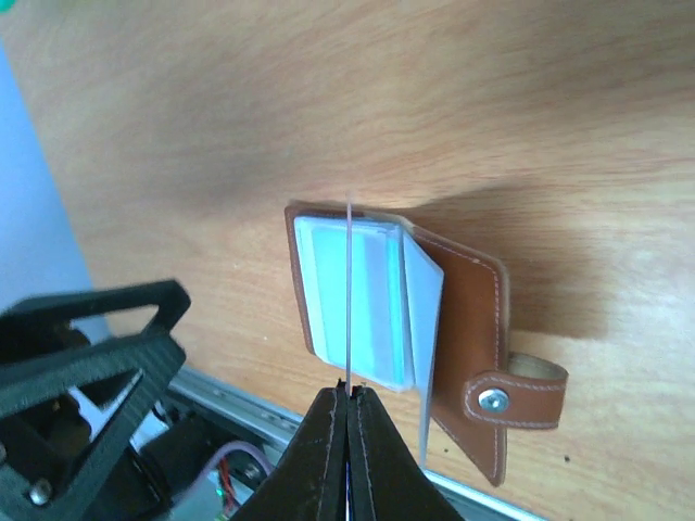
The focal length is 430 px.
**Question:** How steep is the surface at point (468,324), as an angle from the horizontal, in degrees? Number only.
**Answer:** 28

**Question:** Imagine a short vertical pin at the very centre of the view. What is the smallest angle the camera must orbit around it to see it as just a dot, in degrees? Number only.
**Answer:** 46

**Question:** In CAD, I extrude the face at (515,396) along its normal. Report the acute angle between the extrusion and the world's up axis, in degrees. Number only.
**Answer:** 23

